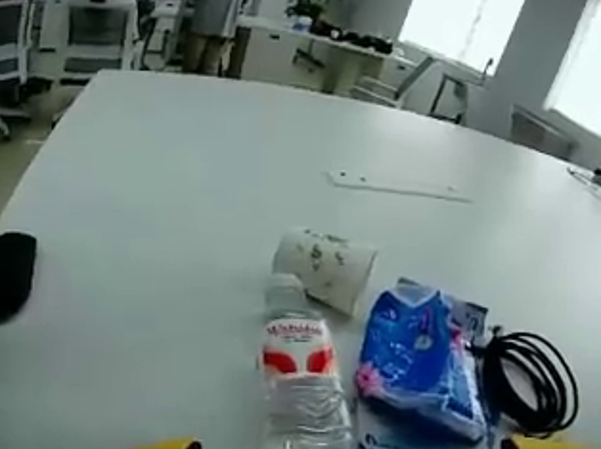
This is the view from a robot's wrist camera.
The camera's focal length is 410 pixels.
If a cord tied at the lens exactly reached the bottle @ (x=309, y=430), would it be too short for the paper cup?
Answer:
Yes.
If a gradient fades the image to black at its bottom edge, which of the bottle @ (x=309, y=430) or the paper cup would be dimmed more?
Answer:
The bottle.
